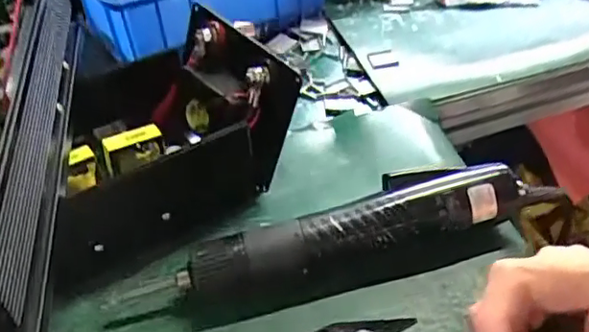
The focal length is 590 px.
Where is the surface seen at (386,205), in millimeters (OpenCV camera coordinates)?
(53, 23, 336)

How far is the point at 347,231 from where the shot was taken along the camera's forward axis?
12.93 inches

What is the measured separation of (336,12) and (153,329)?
12.99 inches

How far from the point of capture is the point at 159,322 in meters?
0.332

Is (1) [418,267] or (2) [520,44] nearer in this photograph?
(1) [418,267]

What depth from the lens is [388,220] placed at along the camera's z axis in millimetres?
331

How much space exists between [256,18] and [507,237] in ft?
0.888

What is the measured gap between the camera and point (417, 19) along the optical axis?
523 millimetres

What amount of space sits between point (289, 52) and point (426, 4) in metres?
0.142

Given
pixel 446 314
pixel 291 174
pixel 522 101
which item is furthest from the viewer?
pixel 522 101

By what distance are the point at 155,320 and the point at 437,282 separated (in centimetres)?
16.0

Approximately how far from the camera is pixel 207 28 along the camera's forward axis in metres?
0.361

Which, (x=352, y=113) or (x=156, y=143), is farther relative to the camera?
(x=352, y=113)

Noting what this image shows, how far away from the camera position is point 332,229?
1.077 ft

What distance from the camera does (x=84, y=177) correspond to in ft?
1.181

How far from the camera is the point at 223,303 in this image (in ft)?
1.067

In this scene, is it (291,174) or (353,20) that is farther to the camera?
(353,20)

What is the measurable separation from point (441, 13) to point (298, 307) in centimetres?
32.0

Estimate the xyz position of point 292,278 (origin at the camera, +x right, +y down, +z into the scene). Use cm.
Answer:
(-0.1, 6.2, 32.6)

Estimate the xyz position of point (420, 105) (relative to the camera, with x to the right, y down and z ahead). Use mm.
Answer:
(99, -48, 452)

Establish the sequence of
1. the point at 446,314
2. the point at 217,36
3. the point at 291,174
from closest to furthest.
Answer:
the point at 446,314 < the point at 217,36 < the point at 291,174

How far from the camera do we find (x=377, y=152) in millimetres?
412

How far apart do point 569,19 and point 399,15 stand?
0.523 ft
